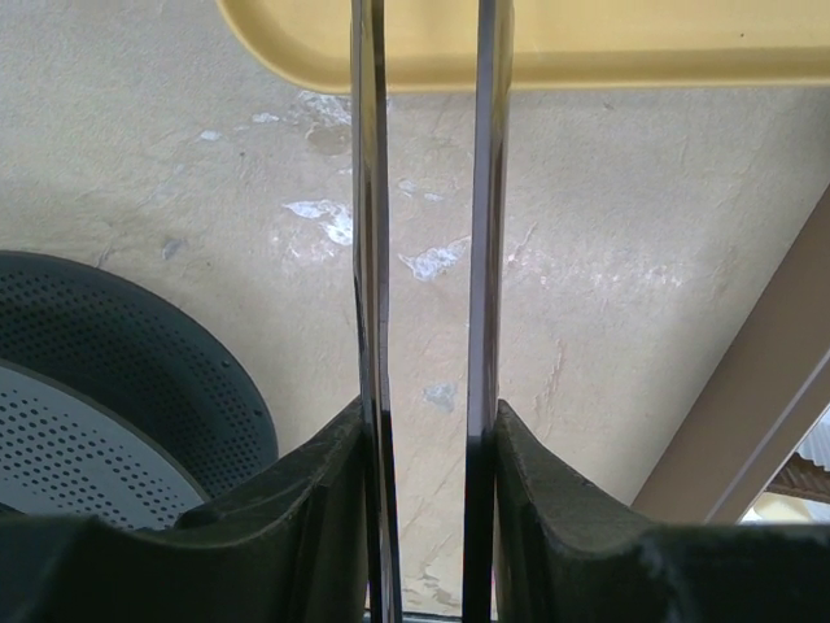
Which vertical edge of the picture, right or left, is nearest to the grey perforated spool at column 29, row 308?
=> left
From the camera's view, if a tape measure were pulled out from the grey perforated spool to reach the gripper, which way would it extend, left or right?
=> right
